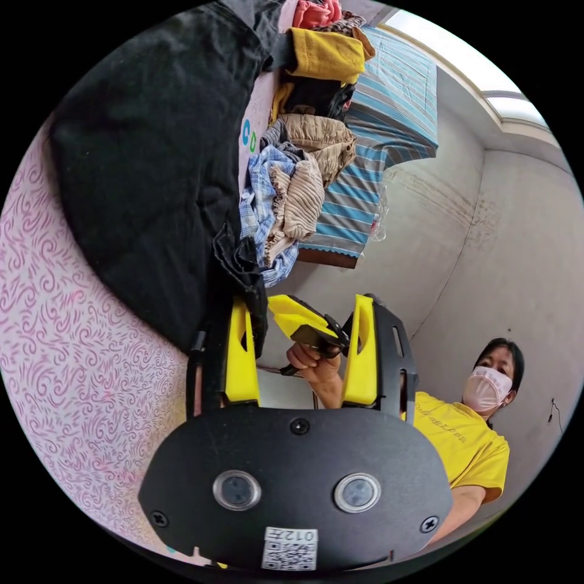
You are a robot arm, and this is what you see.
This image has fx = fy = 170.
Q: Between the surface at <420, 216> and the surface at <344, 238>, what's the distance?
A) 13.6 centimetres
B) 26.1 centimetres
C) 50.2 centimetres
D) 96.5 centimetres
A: D) 96.5 centimetres
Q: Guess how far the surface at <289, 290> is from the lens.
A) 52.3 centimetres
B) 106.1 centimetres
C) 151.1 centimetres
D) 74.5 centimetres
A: C) 151.1 centimetres
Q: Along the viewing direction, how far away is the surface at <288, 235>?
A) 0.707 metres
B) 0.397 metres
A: B) 0.397 metres
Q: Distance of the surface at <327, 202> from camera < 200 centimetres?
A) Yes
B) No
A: A) Yes
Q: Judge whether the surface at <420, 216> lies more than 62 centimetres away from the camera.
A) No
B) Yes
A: B) Yes
